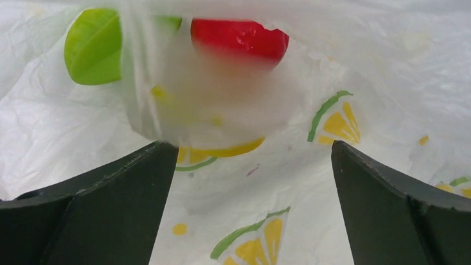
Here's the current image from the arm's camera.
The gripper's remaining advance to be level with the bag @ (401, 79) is 13.1 centimetres.
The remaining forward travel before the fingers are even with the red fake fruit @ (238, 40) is 11.8 centimetres.
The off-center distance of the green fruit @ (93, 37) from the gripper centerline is 12.4 centimetres left.
